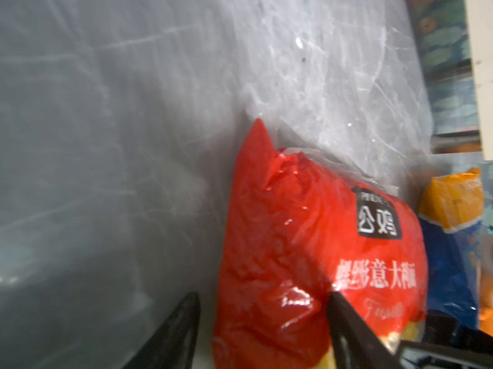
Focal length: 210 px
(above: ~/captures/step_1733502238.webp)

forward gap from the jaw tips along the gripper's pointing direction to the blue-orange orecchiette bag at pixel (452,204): 4.8 in
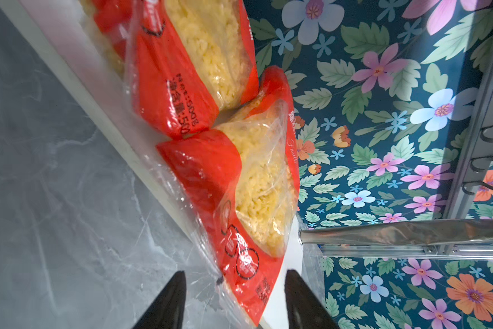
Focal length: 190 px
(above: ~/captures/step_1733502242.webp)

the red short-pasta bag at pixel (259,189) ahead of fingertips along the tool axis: 3.4 in
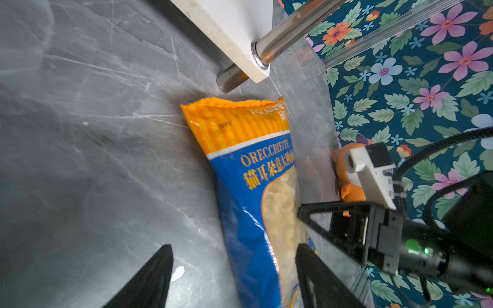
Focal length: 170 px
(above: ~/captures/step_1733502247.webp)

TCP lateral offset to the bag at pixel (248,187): 0.5 in to the right
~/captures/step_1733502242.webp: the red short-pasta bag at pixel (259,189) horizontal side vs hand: Right
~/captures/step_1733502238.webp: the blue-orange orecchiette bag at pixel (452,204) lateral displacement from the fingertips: 7.9 in to the right
